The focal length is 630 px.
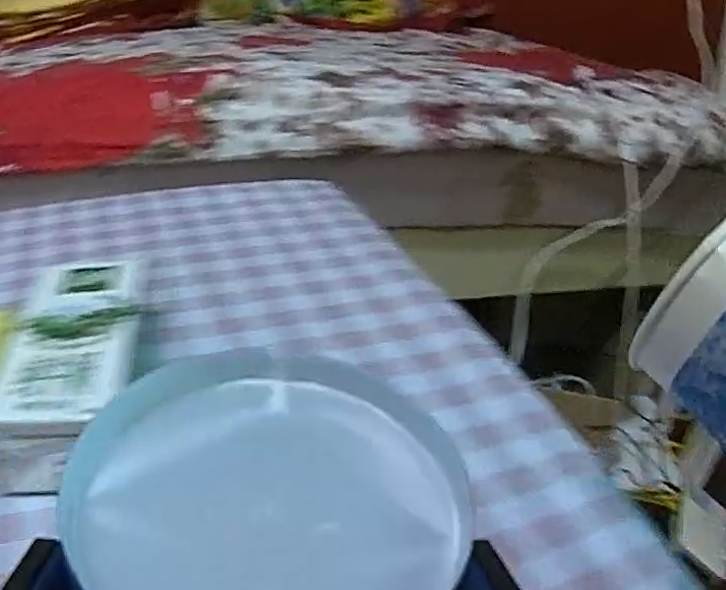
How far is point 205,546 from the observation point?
8.9cm

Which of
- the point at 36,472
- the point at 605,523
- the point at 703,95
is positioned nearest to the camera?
the point at 36,472

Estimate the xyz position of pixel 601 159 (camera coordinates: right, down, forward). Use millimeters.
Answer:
(290, -168, 704)

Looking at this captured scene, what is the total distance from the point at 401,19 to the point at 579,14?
396 mm

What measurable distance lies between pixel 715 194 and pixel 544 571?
2.792ft

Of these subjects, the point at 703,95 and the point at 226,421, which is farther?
the point at 703,95

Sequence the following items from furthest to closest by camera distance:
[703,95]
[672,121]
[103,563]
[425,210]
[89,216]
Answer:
[703,95] > [672,121] > [425,210] > [89,216] > [103,563]

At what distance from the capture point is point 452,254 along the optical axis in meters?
0.71

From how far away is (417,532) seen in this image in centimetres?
9.7

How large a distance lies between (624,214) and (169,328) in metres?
0.65

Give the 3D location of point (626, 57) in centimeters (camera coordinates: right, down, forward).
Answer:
(48.6, -43.6, 100.0)

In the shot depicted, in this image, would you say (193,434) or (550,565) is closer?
(193,434)

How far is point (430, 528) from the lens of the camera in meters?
0.10

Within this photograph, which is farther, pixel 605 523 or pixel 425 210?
pixel 425 210

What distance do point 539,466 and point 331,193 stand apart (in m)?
0.32

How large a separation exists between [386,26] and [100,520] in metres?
1.35

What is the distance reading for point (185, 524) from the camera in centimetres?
9.1

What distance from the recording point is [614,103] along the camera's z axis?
73.1cm

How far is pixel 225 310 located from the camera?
0.34 m

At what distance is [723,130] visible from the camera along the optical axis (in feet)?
2.57

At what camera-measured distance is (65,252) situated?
387mm

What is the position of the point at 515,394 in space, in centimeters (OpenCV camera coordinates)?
(7.5, 4.6, 29.6)

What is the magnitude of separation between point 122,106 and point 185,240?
186 millimetres
